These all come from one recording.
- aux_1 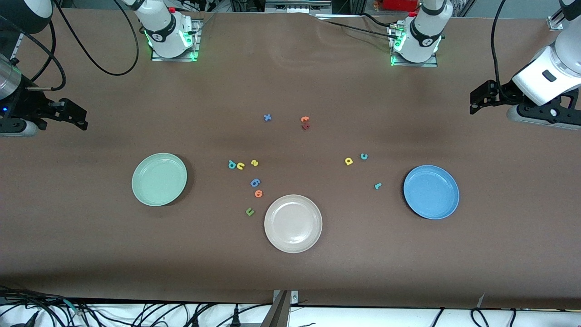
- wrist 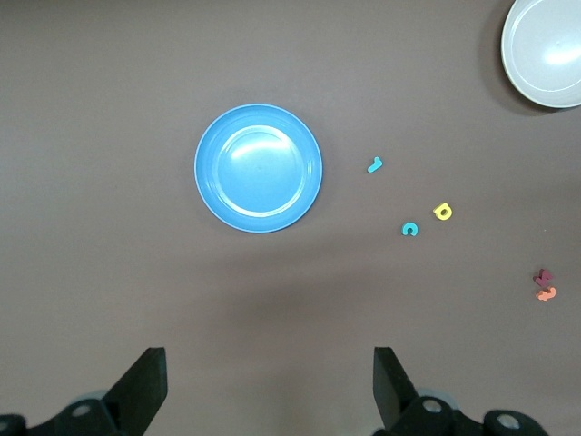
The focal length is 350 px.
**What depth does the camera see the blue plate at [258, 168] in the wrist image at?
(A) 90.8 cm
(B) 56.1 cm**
B

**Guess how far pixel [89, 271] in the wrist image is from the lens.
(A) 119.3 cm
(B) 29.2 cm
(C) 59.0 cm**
C

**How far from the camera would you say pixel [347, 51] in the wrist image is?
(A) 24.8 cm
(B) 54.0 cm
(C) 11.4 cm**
B

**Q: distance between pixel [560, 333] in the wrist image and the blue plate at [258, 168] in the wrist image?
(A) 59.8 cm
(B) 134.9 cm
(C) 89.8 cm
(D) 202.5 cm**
A

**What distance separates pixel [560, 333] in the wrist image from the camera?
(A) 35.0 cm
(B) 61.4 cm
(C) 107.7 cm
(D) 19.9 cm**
B

